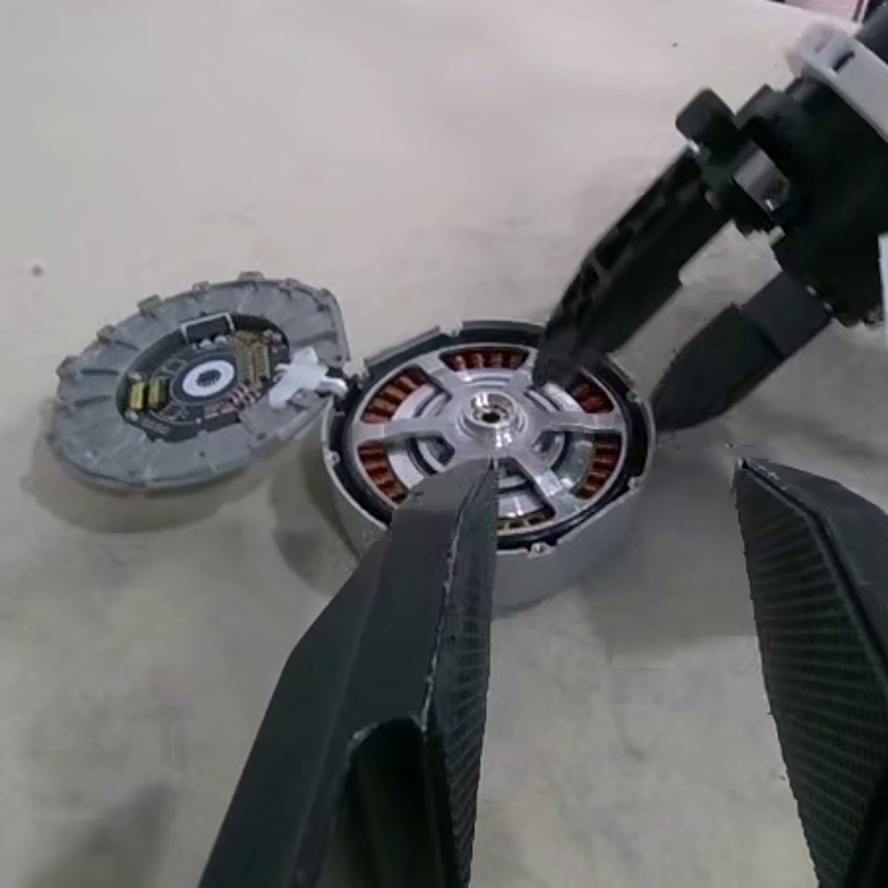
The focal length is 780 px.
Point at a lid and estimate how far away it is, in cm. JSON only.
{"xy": [166, 406], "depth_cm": 22.9}
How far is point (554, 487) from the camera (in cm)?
20.4
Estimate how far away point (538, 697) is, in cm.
18.9
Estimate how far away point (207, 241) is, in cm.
32.8
